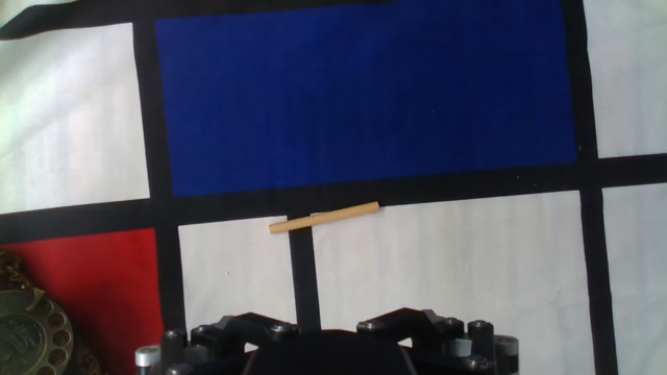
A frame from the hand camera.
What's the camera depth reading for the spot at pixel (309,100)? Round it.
Somewhere near 17 inches.
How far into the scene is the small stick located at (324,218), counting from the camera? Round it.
Somewhere near 17 inches.
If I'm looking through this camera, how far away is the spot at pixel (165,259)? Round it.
I'd say 17 inches.
